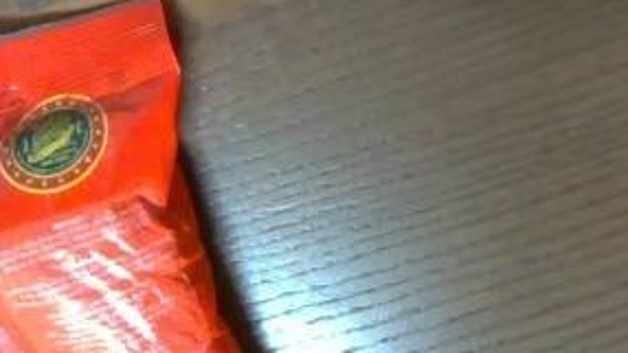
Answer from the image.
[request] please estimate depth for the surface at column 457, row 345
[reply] 220 mm
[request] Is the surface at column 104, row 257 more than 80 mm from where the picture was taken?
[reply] yes
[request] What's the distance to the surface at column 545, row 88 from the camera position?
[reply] 204 mm
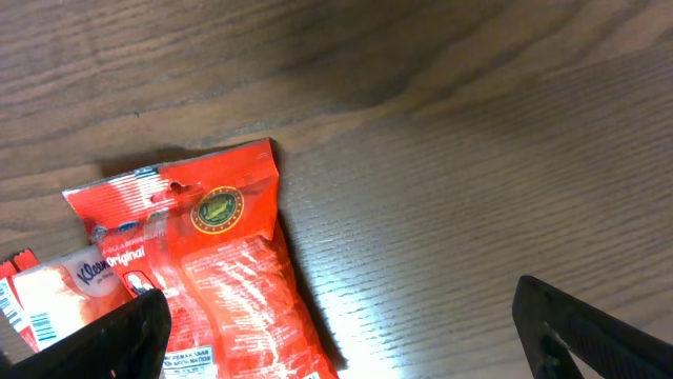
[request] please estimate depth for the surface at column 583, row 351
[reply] 70 mm
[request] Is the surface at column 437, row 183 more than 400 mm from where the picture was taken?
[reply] no
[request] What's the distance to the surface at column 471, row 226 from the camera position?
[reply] 206 mm
